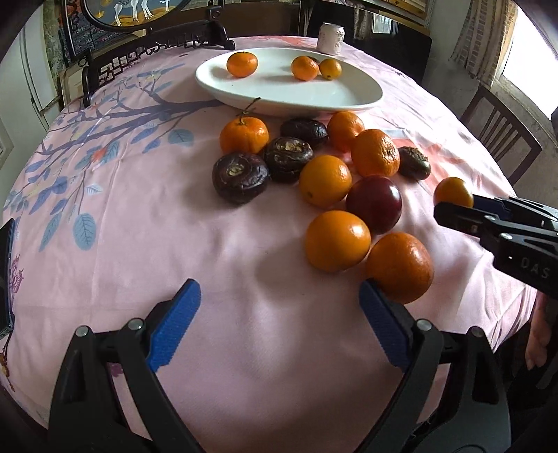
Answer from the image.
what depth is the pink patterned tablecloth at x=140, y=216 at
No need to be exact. 5 inches
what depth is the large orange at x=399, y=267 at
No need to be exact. 4 inches
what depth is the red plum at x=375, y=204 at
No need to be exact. 5 inches
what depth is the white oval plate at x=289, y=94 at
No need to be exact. 9 inches
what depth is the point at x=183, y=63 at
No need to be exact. 13 inches
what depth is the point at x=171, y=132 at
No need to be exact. 8 inches
